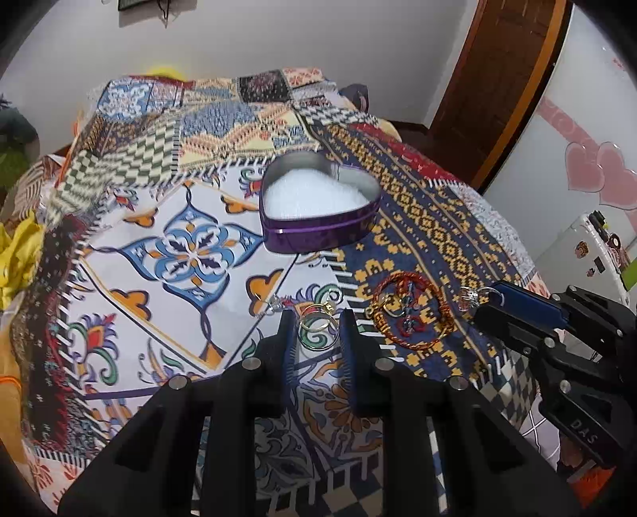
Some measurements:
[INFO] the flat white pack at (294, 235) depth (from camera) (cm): not in the image
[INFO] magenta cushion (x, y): not visible
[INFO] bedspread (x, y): (159, 246)
